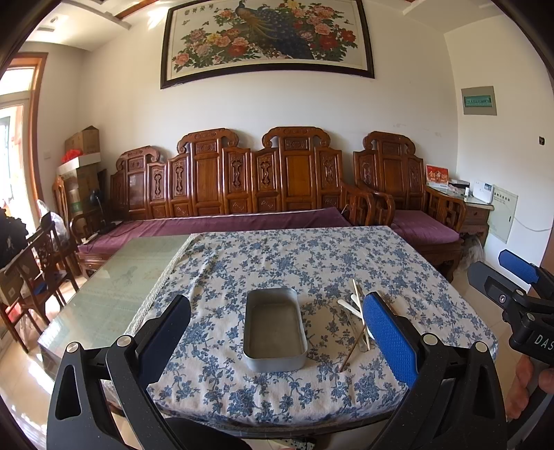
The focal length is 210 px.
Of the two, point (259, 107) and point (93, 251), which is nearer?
point (93, 251)

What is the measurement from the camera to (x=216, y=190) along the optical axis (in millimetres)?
1597

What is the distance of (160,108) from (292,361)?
199.7 centimetres

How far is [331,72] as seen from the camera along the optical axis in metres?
1.315

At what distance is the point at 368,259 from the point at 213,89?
65.30 inches

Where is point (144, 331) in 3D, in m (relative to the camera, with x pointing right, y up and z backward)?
(-0.059, -0.043, -0.075)

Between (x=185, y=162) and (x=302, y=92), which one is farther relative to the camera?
(x=185, y=162)

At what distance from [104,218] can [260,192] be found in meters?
1.431

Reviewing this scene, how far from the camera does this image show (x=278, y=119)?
1.493 m

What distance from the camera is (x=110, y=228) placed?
1415 mm

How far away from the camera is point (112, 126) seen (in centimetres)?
141.2

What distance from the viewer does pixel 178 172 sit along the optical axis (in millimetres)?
1572

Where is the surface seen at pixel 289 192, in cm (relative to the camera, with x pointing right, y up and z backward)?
(9.6, 32.7, -159.7)

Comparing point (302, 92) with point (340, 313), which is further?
point (302, 92)

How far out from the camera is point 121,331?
0.419 meters

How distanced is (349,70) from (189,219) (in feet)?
5.901

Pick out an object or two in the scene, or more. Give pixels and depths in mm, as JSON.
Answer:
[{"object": "blue-flowered cloth", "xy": [294, 256], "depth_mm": 773}, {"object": "grey metal tin", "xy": [275, 329], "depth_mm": 467}, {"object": "table", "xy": [104, 294], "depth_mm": 546}]

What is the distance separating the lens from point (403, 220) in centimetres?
129.7
